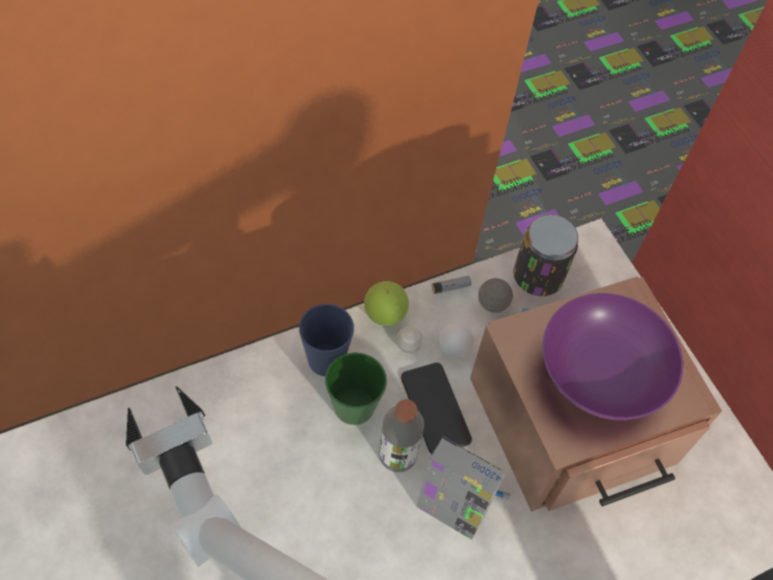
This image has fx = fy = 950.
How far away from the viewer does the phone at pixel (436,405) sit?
approx. 1.47 m
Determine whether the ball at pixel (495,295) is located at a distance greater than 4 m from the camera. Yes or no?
no
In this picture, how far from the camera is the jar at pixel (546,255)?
approx. 1.49 m
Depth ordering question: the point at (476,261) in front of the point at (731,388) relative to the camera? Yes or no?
no
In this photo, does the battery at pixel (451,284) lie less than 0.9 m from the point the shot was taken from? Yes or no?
no
